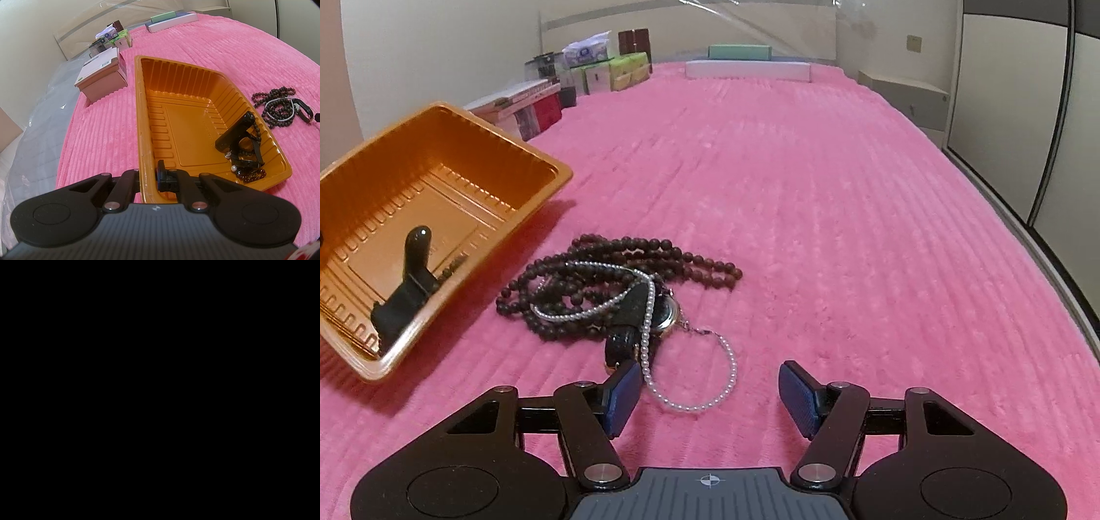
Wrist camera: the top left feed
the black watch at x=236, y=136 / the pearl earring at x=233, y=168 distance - 5 cm
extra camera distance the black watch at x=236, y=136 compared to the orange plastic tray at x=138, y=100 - 4 cm
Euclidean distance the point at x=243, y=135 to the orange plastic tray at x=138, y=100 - 16 cm
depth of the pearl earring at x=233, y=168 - 20 cm
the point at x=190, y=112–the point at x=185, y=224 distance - 24 cm
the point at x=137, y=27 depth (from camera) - 117 cm
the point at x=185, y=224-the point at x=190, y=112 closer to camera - The point at x=185, y=224
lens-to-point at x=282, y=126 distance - 21 cm
